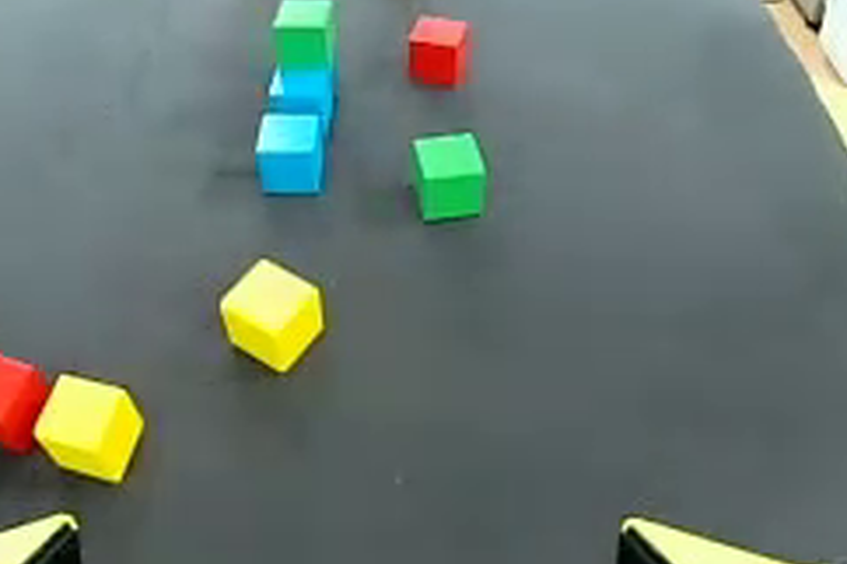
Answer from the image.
To move the yellow cube located at [267, 313] onto the spot of the green cube located at [446, 159] by the shortest path, which way does it go in the image, left or right?
[A] right
[B] left
A
If a cloth is pulled across the picture starting from the left edge, which gets covered first: the yellow cube located at [267, 313] or the green cube located at [446, 159]?
[A] the yellow cube
[B] the green cube
A
